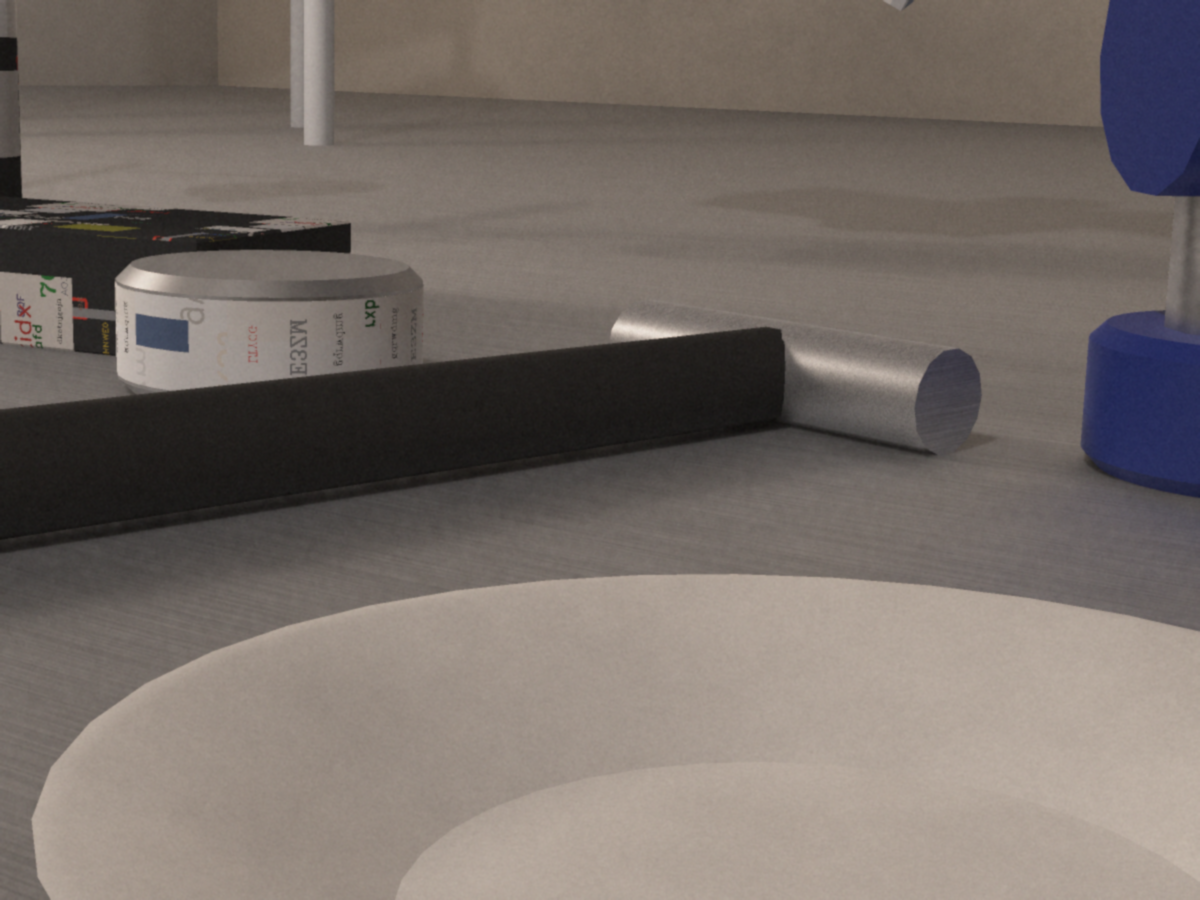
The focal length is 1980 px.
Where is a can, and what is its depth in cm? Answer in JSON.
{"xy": [263, 317], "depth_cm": 51.6}
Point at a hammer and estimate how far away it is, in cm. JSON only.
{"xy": [473, 415], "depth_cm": 44.5}
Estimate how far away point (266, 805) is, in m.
0.226
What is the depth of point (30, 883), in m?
0.231
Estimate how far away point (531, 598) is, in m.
0.285
